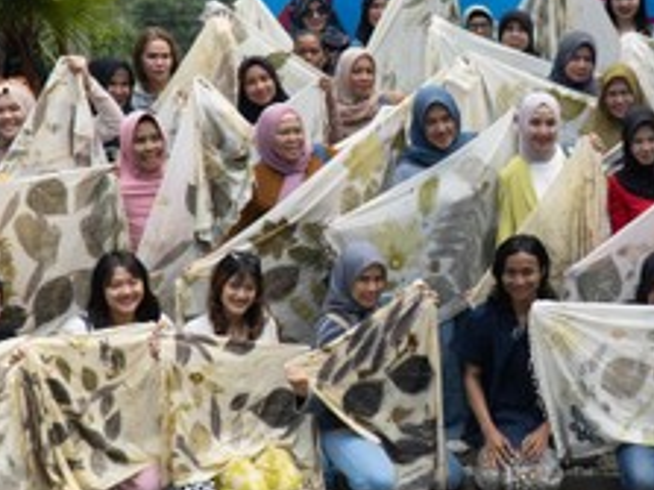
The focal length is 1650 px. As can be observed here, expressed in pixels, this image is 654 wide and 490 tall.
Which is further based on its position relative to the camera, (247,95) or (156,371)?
(247,95)

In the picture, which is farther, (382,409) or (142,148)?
(142,148)

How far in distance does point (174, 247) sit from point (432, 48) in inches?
68.6

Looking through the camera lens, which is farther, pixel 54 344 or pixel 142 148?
pixel 142 148

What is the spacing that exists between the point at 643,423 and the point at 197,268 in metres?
1.68

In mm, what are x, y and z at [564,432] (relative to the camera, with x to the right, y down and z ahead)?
(823, 651, 5706)

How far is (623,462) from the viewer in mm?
5617

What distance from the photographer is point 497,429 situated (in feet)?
19.1

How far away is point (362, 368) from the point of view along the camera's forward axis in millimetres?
5674

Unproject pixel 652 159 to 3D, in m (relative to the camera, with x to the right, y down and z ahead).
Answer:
(1.27, -0.33, 6.34)

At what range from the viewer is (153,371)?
5743 millimetres

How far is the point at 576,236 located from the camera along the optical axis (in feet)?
20.1

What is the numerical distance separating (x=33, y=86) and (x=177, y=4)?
5.81ft

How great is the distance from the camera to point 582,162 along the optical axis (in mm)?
6095

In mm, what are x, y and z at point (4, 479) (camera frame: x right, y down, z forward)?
(-1056, 770, 5634)

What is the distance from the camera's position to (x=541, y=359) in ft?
18.5

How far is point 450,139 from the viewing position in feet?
21.3

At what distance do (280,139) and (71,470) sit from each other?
5.49ft

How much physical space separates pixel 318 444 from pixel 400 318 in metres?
0.55

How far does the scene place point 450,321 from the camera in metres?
6.22

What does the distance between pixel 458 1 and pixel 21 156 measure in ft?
9.64
